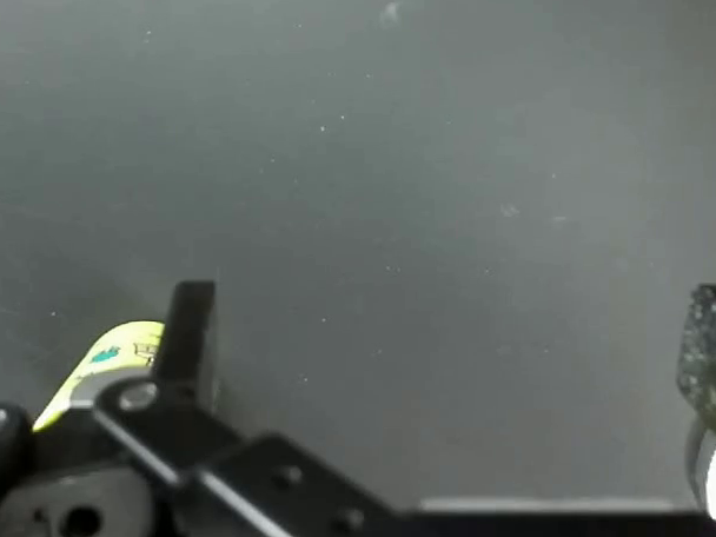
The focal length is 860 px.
Question: Can you tell how far the mug at (120, 339) is from the camera, in millimeters?
Answer: Roughly 505 mm from the viewpoint.

Question: Where along the depth axis is pixel (558, 32), counting from the camera, in millimeters?
Answer: Roughly 459 mm.

Question: What's the as-the-crow-flies distance from the mug at (120, 339) to pixel (669, 279), in millimeters?
Answer: The distance is about 319 mm.

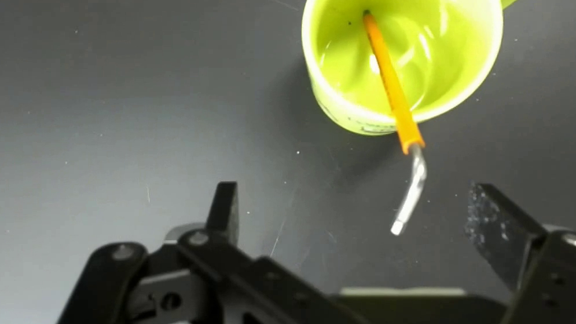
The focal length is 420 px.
Question: Can you tell how far pixel (207, 298) is from the camera, in millimeters?
Answer: Roughly 112 mm from the viewpoint.

Question: Where along the depth axis is the pen at (391, 83), counting from the camera, in millimeters?
Answer: Roughly 195 mm.

Question: What's the as-the-crow-flies distance from the pen at (391, 83) to pixel (160, 101), in millimeters?
Answer: The distance is about 170 mm.

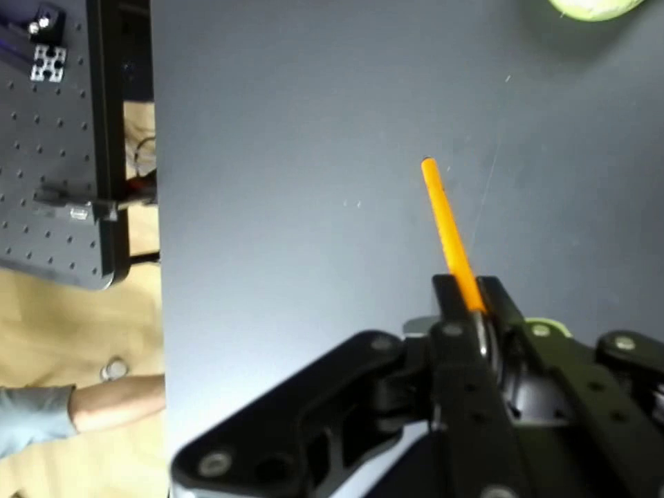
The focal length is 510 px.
Question: Can you tell how far pixel (514, 106) is from the camera, in millimeters?
Answer: Roughly 380 mm from the viewpoint.

Question: Where along the depth axis is the table at (279, 172), counting from the camera, in millimeters?
Answer: Roughly 469 mm.

Question: What's the as-the-crow-flies distance from pixel (661, 315) to the table at (279, 172), in millimeters?
Answer: The distance is about 343 mm.

